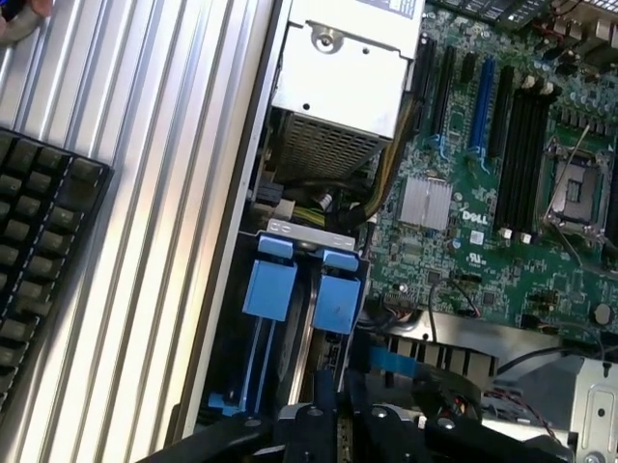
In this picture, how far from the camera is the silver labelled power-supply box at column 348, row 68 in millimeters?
Close to 184 millimeters.

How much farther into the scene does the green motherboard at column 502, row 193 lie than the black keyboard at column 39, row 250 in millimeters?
My estimate is 75 millimeters.

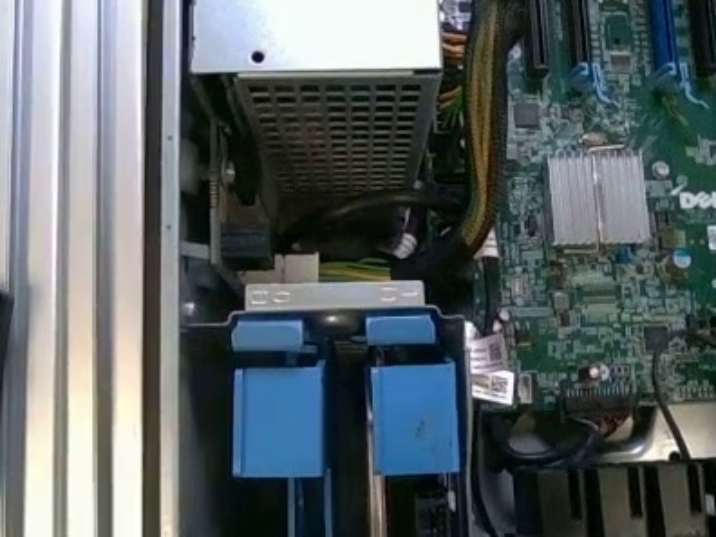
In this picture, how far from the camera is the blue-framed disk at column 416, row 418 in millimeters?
Close to 167 millimeters.

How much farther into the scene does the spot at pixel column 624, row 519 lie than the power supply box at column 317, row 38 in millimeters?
My estimate is 43 millimeters.

